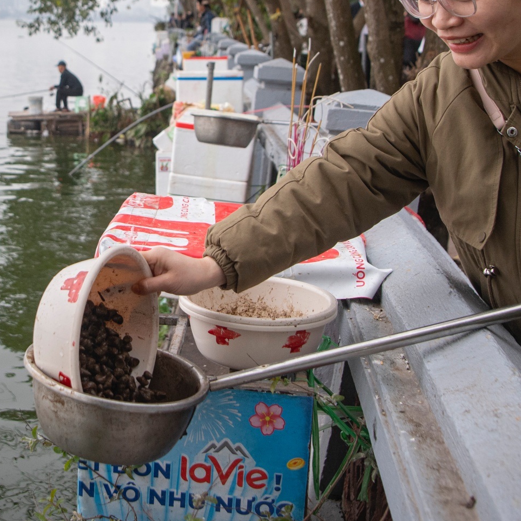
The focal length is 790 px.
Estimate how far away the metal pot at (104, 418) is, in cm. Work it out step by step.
Opposite edges: (32, 384), (207, 391)
Physical span ~ 37.9 cm
Span in pixels = sqrt((207 - 32)**2 + (391 - 384)**2) = 175 px
Depth = focal length * physical span / span in pixels = 790 * 37.9 / 175 = 171.1 cm
